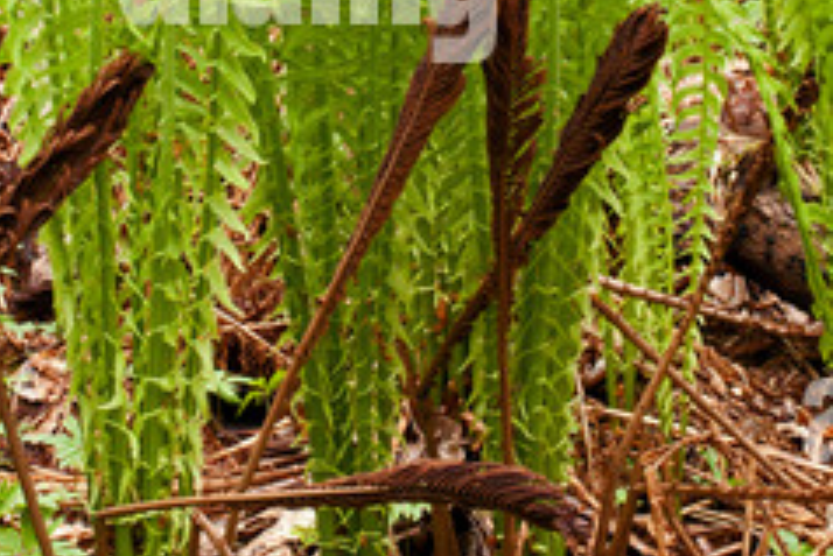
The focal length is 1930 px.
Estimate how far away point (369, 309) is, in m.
1.223
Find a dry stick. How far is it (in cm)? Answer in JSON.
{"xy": [8, 421], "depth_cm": 113.6}
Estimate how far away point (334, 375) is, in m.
1.234
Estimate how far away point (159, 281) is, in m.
1.179
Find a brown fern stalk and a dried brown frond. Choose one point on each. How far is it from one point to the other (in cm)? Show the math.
Brown fern stalk: at (383, 194), depth ≈ 109.1 cm
Dried brown frond: at (596, 117), depth ≈ 110.6 cm
Offset across the image ≈ 13.0 cm
Depth offset = 110.6 - 109.1 = 1.5 cm
Total distance = √(offset across the image² + depth offset²) = √(13.0² + 1.5²) = 13.1 cm
